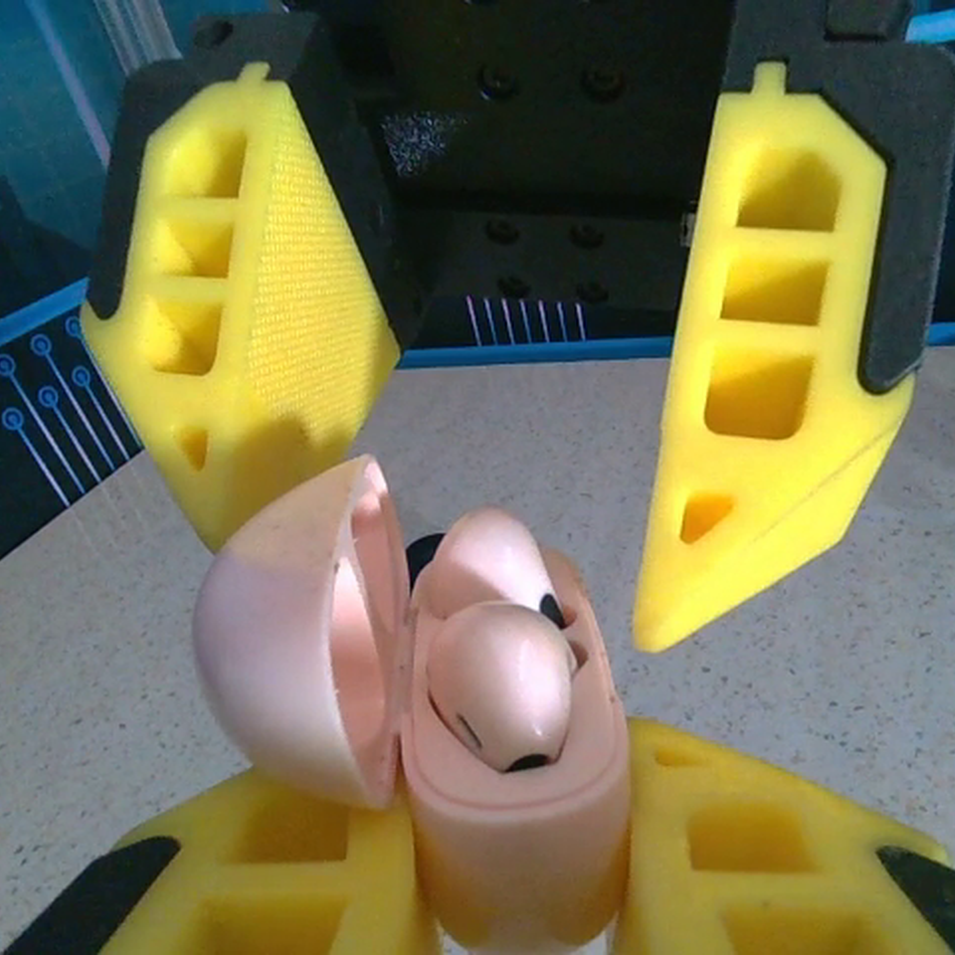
**At what distance from the camera does the seated earbud at pixel (500,667) appear (millimeters)? No need to be exact. Just the number.**
69

**Give me the direct distance from the seated earbud at pixel (500,667) to the smooth pale pink charging case at pixel (309,635). I need it in millimeters. No need to be exact. Just the number.**
17

**For my lab report, what is the width of the seated earbud at pixel (500,667) (millimeters)? No need to be exact. Just the number.**
13

